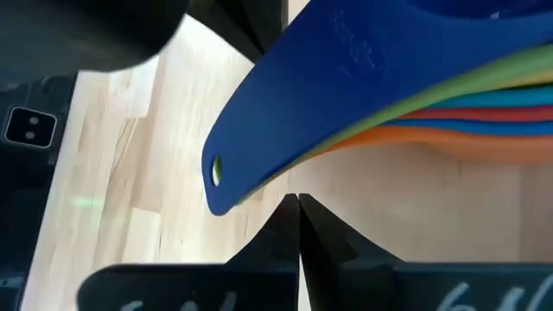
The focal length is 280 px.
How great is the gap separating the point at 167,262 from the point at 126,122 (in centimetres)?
16.4

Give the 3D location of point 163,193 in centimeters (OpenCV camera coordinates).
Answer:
(-8.9, 3.0, 22.7)

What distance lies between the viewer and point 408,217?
12.1cm

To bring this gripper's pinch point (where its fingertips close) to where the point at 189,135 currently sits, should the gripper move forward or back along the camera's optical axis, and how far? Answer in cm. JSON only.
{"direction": "forward", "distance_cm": 11.6}

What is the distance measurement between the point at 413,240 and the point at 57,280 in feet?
1.192

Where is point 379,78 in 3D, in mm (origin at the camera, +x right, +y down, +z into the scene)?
(23, -17, 61)

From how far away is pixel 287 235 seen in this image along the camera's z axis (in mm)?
71

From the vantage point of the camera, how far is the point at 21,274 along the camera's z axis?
335 mm

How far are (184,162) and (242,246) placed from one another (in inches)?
3.47

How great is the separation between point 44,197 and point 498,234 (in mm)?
442

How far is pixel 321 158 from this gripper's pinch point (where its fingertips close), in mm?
49

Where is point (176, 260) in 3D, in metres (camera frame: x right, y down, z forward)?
(-0.069, 0.074, 0.200)

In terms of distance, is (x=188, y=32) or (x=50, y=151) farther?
(x=50, y=151)

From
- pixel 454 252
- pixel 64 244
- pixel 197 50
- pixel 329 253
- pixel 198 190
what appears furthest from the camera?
pixel 64 244

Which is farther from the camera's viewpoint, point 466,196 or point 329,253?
point 466,196

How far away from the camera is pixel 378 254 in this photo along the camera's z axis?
0.203 ft

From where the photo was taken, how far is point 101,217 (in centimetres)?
27.9

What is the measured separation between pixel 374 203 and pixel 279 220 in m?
0.067

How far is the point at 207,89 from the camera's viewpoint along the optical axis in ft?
0.739

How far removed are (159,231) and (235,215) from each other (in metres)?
0.080

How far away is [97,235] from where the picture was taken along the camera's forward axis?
0.276 metres

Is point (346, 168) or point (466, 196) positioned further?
point (346, 168)

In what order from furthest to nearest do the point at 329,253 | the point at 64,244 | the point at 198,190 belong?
the point at 64,244 → the point at 198,190 → the point at 329,253

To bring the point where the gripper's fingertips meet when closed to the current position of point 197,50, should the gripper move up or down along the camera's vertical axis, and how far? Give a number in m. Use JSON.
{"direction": "up", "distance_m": 0.113}

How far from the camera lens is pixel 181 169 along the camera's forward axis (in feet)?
0.726

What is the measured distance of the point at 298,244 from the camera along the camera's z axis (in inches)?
2.68

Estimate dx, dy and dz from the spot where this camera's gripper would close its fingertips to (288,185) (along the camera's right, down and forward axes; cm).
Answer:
(-0.2, -0.2, 5.1)
